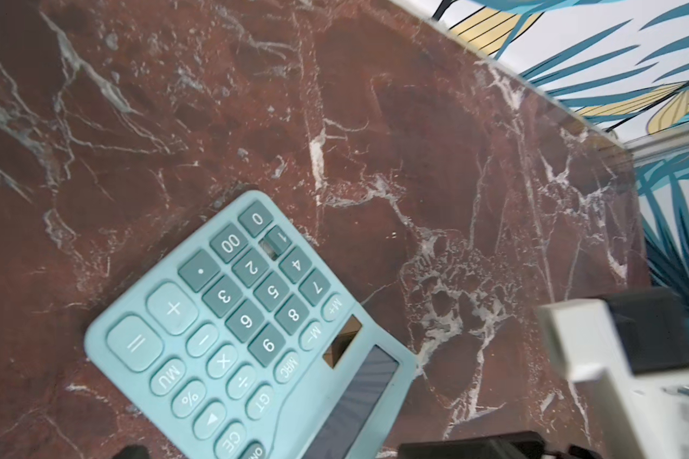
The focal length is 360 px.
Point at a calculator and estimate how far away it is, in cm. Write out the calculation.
Location: (238, 342)
Edge pixels: (185, 454), (350, 294)
Span in the image = sqrt((350 - 185)^2 + (454 - 294)^2) = 230 px
Real span ≈ 12.2 cm
Depth = focal length * real span / span in the image = 360 * 12.2 / 230 = 19.1 cm
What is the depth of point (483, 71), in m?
0.40
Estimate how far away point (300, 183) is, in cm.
25.0
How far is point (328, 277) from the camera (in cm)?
23.1
